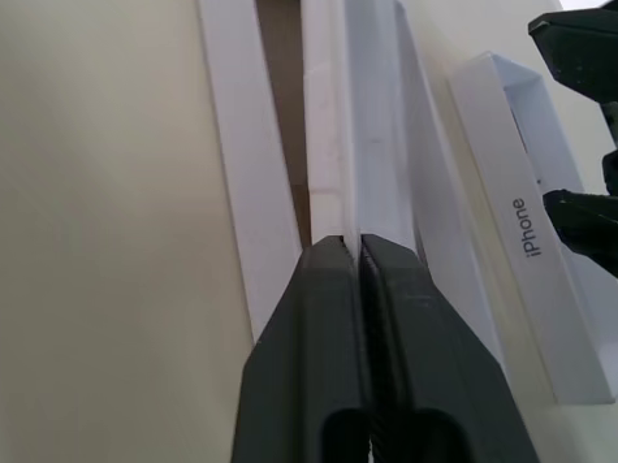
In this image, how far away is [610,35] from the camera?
6.05 inches

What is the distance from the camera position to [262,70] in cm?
13.1

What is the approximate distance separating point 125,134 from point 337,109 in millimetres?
51

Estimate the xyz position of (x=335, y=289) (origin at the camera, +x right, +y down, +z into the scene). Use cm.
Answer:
(0.4, 0.8, 7.3)

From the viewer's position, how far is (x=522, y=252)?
280 millimetres

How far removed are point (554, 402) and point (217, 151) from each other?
22.5 centimetres

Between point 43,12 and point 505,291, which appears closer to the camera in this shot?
point 43,12

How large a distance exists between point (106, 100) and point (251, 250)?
0.050m

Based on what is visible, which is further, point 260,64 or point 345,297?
point 260,64

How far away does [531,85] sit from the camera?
1.118ft

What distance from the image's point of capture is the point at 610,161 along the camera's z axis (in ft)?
0.642

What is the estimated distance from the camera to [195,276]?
0.124 meters

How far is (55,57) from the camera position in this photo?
11.2 cm

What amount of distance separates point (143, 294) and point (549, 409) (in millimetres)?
227

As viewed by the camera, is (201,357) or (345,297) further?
(201,357)

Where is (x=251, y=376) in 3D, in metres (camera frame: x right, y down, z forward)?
(-0.007, 0.018, 0.064)

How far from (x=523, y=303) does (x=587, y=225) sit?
147 mm

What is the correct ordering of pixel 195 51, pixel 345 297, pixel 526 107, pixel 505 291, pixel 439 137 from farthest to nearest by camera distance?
pixel 526 107, pixel 505 291, pixel 439 137, pixel 195 51, pixel 345 297

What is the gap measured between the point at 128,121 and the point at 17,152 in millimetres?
28

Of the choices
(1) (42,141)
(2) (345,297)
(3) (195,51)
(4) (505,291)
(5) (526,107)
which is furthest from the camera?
(5) (526,107)

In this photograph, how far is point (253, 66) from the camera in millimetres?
133

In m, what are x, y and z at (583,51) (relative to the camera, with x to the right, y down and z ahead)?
(0.087, -0.057, 0.160)

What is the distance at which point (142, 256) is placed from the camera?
0.114 meters
